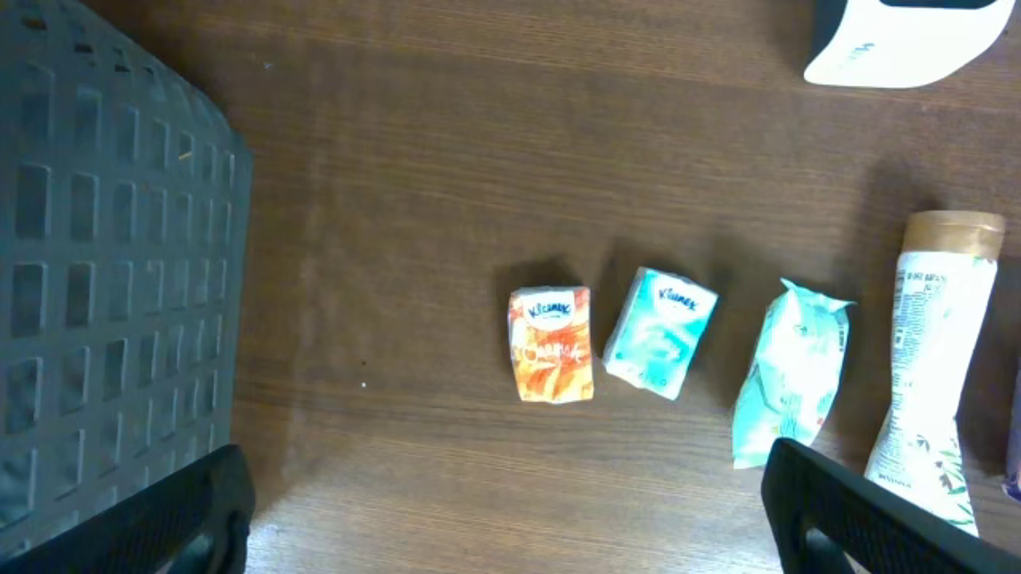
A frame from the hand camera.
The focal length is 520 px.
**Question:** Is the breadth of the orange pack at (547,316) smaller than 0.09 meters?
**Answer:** Yes

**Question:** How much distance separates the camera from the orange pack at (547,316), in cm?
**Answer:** 34.6 centimeters

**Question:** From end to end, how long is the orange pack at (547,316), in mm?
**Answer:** 78 millimeters

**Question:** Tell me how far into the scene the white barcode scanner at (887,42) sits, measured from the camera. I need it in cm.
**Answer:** 29.9 centimeters

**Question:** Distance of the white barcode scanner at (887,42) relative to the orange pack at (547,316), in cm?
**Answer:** 25.9 centimeters

